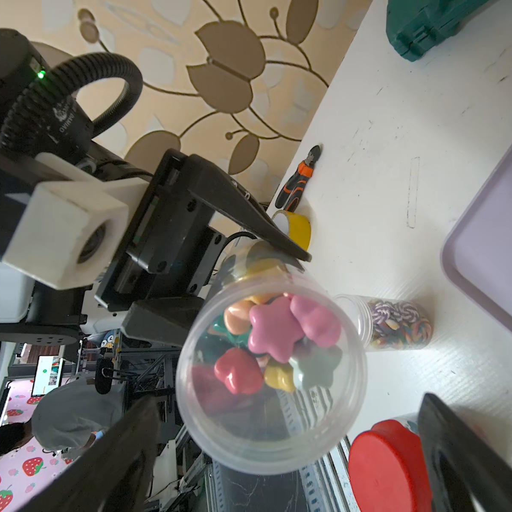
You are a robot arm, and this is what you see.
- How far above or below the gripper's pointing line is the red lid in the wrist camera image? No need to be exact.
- down by 0.14 meters
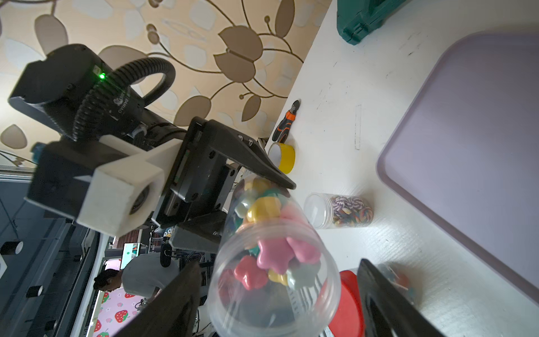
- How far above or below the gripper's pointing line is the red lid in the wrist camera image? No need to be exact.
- down by 0.17 meters
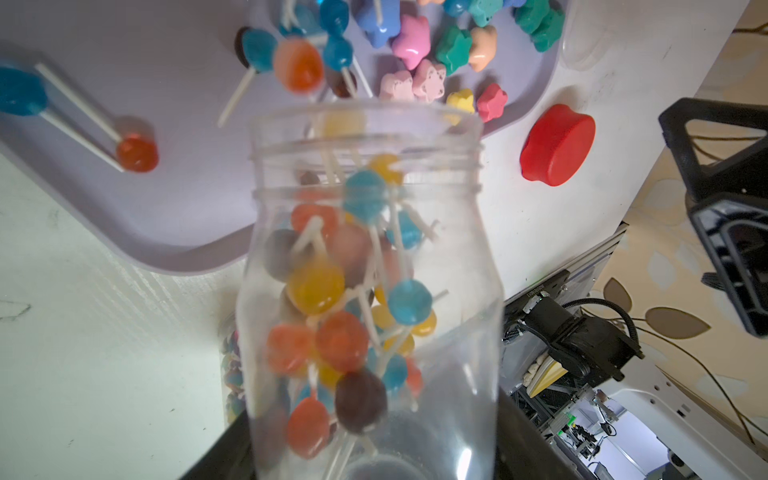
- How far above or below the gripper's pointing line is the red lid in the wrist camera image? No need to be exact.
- up by 0.06 meters
